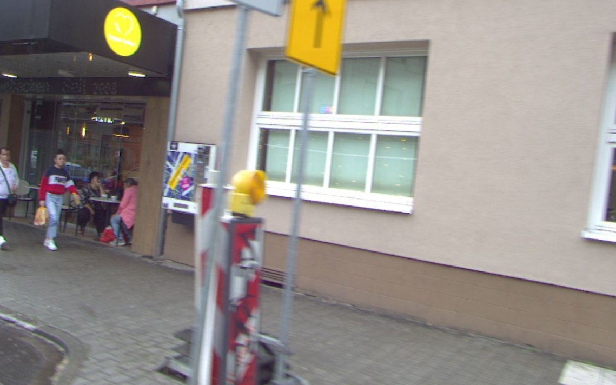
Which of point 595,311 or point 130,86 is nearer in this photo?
point 595,311

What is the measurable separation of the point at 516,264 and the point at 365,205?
1871 mm

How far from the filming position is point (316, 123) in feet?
25.3

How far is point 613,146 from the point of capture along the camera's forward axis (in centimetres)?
584

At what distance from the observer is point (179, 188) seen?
26.7ft

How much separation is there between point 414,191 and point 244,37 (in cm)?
416

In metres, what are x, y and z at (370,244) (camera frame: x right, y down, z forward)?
(0.79, 0.64, 6.78)

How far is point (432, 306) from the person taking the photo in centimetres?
638

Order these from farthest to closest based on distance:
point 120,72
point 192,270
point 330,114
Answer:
point 120,72 → point 192,270 → point 330,114

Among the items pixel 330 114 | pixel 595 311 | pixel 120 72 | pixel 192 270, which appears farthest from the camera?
pixel 120 72

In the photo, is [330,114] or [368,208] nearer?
[368,208]

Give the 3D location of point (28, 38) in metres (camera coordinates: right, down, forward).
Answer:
(-3.61, -1.92, 6.79)

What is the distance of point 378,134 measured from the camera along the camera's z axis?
284 inches

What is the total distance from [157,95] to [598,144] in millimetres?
6491

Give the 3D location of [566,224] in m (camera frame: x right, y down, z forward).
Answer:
(2.71, 0.32, 5.72)

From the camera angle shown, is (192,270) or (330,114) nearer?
(330,114)

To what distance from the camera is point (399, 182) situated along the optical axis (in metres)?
7.19

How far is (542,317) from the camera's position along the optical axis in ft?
19.0

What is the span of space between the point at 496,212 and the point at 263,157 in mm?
3839

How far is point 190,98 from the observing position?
27.7 ft

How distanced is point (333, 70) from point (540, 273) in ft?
11.6

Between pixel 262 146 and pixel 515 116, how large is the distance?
3.88m

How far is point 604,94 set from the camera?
5631 mm
